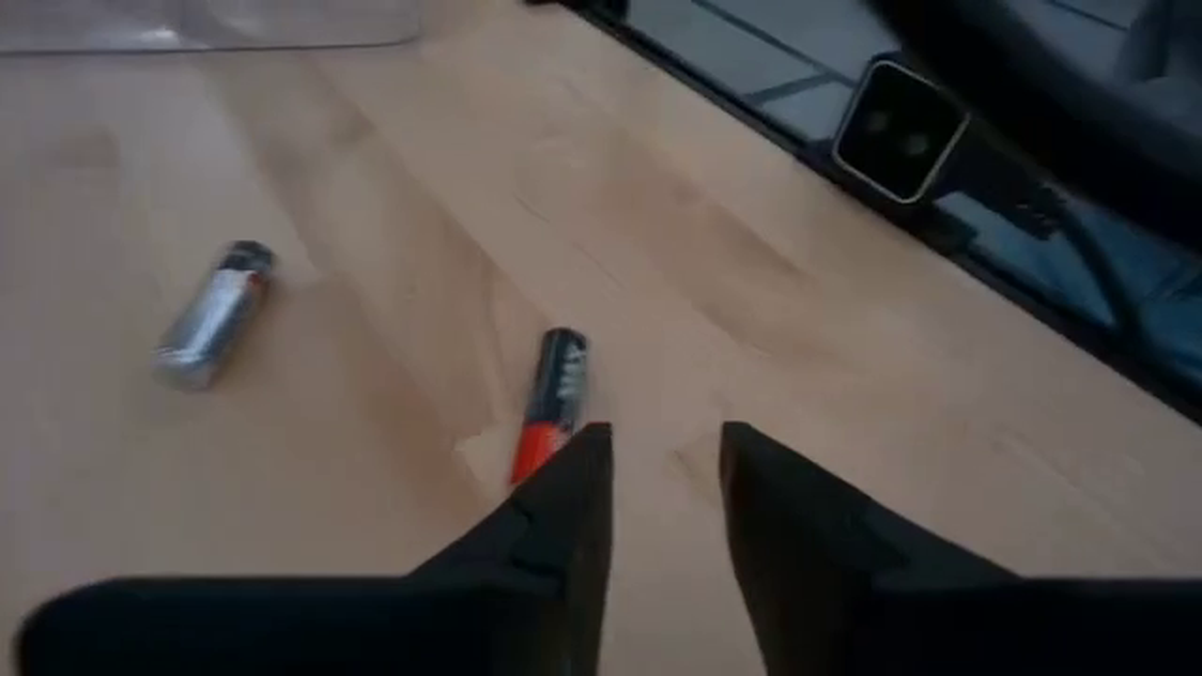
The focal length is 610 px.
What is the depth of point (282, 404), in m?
0.165
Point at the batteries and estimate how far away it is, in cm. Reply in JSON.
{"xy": [551, 399], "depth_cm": 16.1}
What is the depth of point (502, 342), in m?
0.187
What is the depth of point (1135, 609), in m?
0.034
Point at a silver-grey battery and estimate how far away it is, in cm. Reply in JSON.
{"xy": [213, 314], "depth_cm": 17.1}
